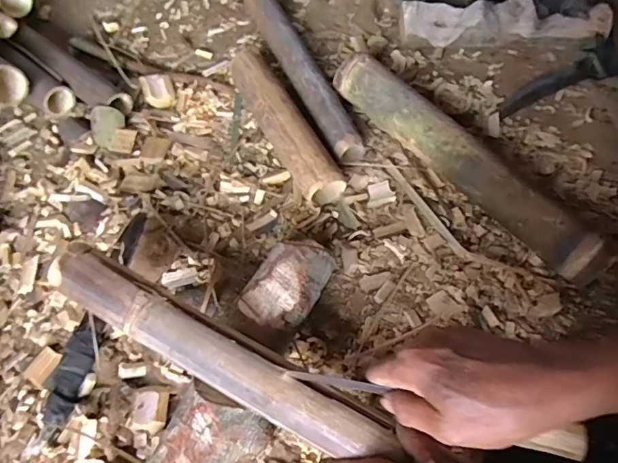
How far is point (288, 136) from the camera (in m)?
0.633
